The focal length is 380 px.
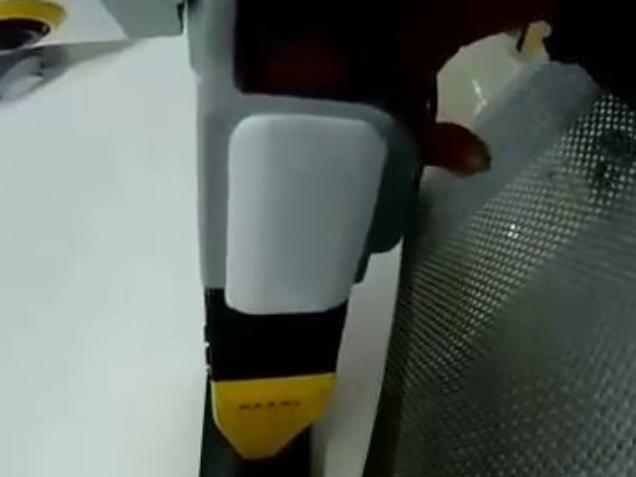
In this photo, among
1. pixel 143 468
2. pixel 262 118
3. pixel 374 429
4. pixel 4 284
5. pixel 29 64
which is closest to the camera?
pixel 262 118

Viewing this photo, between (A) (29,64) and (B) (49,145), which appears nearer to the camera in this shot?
(B) (49,145)

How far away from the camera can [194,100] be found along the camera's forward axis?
31.4 centimetres

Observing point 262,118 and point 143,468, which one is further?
point 143,468

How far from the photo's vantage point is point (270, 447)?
0.092 m

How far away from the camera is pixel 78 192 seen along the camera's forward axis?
21.6 cm

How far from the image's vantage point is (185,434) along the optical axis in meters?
0.123

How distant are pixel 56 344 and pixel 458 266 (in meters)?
0.194

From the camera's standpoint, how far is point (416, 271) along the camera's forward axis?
0.644ft

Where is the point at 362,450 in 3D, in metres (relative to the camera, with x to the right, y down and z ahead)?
(0.019, 0.078, 0.127)

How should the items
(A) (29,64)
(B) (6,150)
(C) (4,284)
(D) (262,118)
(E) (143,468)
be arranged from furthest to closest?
(A) (29,64)
(B) (6,150)
(C) (4,284)
(E) (143,468)
(D) (262,118)

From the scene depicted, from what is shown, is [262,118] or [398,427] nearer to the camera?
[262,118]

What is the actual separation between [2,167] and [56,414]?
244 millimetres

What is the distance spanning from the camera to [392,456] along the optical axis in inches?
5.08

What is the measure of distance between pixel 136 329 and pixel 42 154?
0.686 feet

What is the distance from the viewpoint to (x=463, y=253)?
0.179 metres

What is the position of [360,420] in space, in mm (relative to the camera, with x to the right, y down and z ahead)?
(18, 69, 136)

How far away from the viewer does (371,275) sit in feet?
0.621

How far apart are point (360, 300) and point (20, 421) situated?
0.543 ft

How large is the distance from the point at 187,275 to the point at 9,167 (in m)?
0.217

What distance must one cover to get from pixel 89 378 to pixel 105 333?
0.023 meters

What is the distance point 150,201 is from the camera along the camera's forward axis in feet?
0.698

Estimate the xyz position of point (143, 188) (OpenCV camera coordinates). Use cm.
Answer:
(-10.7, -3.5, 22.1)
